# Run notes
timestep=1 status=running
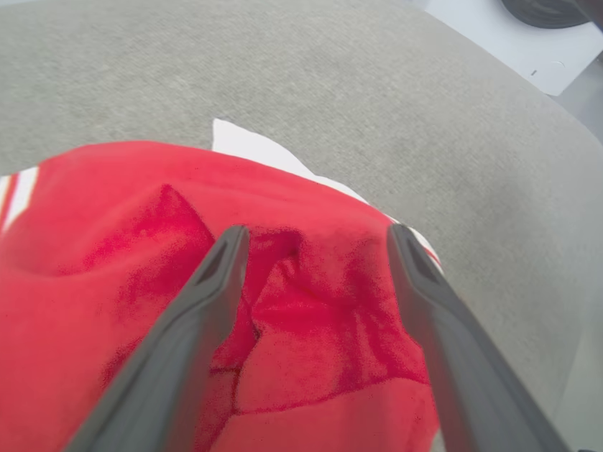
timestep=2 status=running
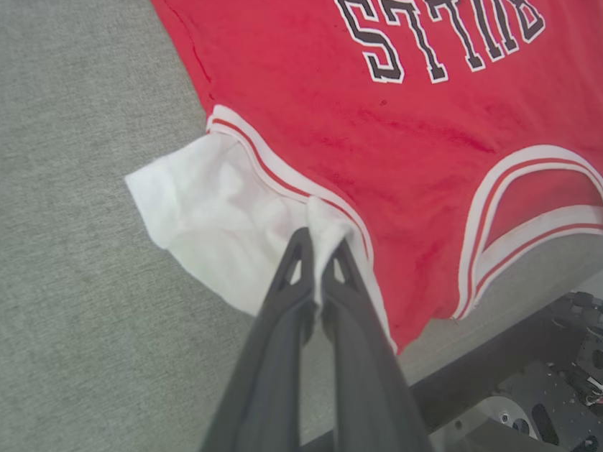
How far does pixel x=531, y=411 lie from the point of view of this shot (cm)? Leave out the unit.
41.4
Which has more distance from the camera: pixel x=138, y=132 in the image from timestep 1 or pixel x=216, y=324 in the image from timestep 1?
pixel x=138, y=132 in the image from timestep 1
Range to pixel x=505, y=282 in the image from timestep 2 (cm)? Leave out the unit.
22.0
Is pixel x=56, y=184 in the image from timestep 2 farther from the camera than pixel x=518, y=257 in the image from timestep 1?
no
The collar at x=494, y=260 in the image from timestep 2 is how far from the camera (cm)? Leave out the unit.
21.2
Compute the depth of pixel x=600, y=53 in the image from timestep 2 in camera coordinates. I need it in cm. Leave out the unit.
23.6
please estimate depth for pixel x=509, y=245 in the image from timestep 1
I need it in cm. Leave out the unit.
24.3
